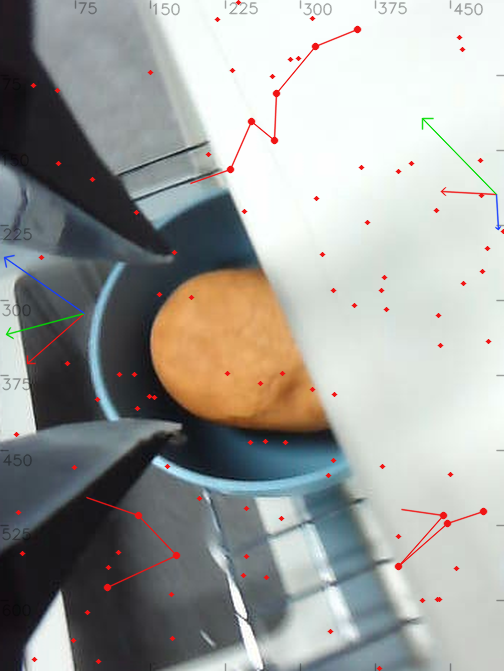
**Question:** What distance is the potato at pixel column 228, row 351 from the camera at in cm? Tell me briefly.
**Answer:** Estimated at 20.9 cm.

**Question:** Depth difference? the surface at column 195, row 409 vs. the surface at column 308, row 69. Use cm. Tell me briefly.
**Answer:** About 4.8 cm further away.

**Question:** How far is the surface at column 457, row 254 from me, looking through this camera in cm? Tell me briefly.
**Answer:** Estimated at 13.0 cm.

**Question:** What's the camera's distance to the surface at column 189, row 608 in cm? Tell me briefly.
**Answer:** Roughly 30.5 cm from the viewpoint.

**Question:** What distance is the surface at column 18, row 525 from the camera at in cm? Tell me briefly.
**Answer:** 8.2 cm.

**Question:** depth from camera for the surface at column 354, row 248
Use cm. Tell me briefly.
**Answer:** About 13.6 cm.

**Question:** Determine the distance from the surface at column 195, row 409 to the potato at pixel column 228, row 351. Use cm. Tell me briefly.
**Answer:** My estimate is 2.3 cm.

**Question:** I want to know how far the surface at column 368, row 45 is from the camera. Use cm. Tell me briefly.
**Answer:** Its depth is about 16.7 cm.

